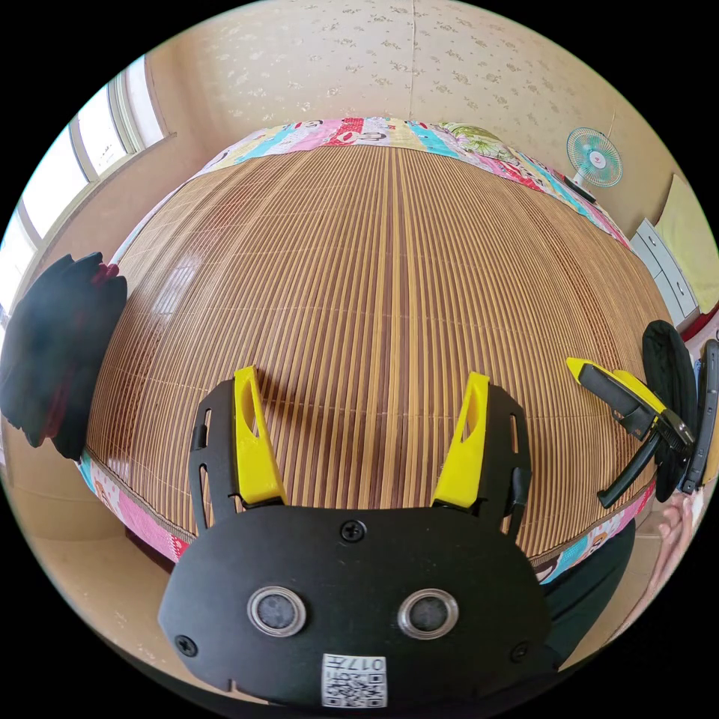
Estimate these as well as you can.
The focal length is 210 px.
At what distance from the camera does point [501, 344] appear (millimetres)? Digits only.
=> 177
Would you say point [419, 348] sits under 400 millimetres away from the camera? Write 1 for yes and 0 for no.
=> 1
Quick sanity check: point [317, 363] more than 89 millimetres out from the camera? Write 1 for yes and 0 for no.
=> 1
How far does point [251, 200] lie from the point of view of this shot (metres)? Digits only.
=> 0.283
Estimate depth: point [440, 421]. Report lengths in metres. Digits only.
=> 0.150
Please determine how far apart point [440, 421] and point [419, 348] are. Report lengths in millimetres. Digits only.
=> 61
